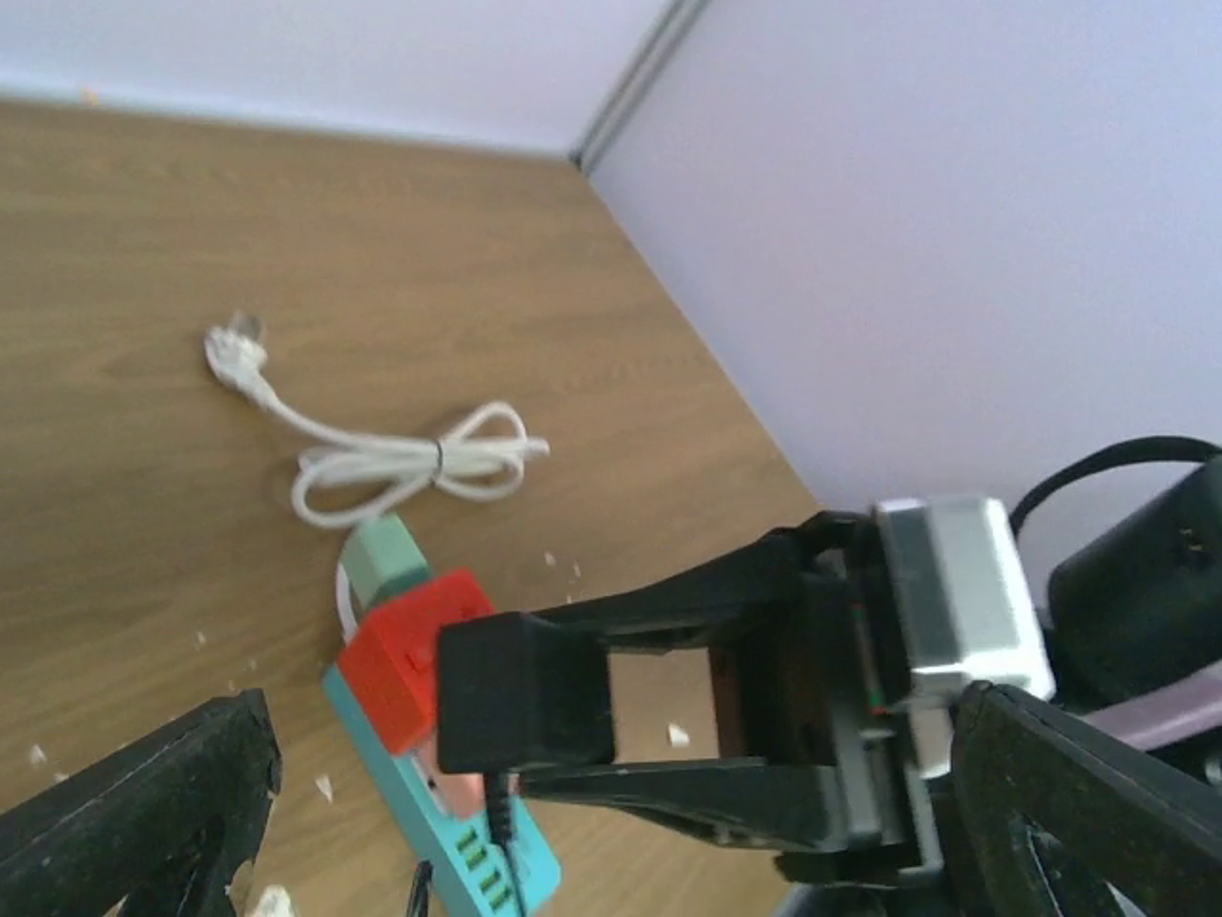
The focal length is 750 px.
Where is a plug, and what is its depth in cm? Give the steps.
Position in the image: (526, 698)
Edges: (516, 613), (527, 766)
Size in the image = √((527 - 516)² + (766 - 613)²) = 153 px
Physical size ≈ 3.4 cm
Distance = focal length · physical size / size in the image = 750 · 3.4 / 153 = 16.7 cm
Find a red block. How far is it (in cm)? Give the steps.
Position in the image: (411, 660)
Edges: (372, 722), (446, 573)
Size in the image = √((446 - 372)² + (722 - 573)²) = 166 px
Physical size ≈ 8.0 cm
Distance = focal length · physical size / size in the image = 750 · 8.0 / 166 = 36.1 cm
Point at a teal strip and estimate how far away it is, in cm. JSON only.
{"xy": [449, 831], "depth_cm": 36.3}
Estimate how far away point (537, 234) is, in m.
0.76
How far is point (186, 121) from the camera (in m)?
0.57
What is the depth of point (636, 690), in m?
0.51
